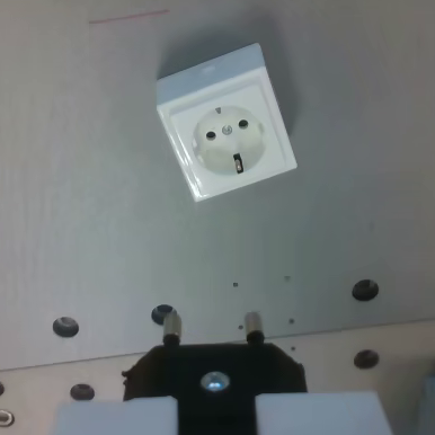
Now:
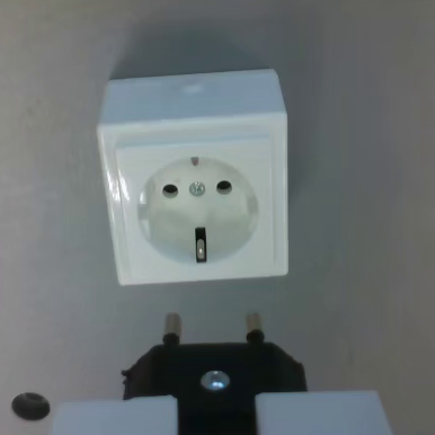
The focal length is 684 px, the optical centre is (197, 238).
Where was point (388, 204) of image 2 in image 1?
[360, 109]
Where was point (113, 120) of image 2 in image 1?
[164, 100]
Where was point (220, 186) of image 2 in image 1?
[240, 124]
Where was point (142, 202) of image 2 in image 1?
[195, 145]
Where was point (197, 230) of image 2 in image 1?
[234, 155]
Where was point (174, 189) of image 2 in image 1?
[213, 134]
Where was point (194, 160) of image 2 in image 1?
[218, 110]
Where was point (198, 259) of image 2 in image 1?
[238, 171]
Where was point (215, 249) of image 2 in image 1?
[247, 163]
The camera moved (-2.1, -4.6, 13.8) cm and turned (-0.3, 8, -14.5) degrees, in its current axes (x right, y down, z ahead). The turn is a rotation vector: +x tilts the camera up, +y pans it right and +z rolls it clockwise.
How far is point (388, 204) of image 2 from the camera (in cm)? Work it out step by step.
Match in image 1: (360, 109)
Lens distortion: small
With the camera's turn undone = (360, 109) rotated by (0.3, -8, 14.5) degrees = (289, 141)
Disparity in x = 289 - 388 = -99 px
Pixels from centre = 289 - 197 = 92 px
Depth = (focal length * move right - pixels from centre * move ahead) / disparity = (684 * (-2.1) - 92 * 13.8) / (-99) = (-1436.4 - 1269.6) / (-99) = -2706 / (-99) = 27.3 cm
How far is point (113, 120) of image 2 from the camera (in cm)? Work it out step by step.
Match in image 1: (164, 100)
Lens distortion: small
With the camera's turn undone = (164, 100) rotated by (0.3, -8, 14.5) degrees = (105, 78)
Disparity in y = 78 - 120 = -42 px
Pixels from centre = 78 - 238 = -160 px
Depth = (focal length * move down - pixels from centre * move ahead) / disparity = (684 * (-4.6) - (-160) * 13.8) / (-42) = (-3146.4 - (-2208)) / (-42) = -938.4 / (-42) = 22.3 cm
